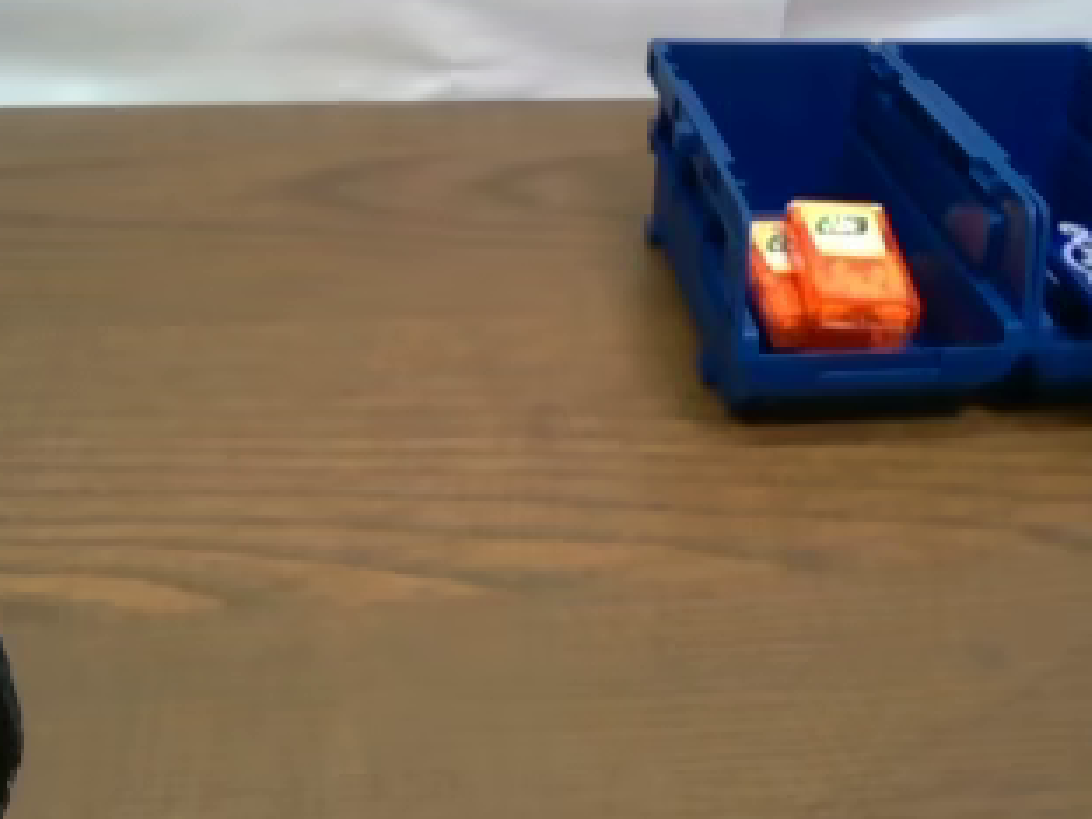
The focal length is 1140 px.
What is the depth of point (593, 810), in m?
0.267
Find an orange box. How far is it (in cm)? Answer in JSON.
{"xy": [855, 281], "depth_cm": 38.6}
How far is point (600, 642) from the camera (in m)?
0.309
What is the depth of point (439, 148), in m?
0.565
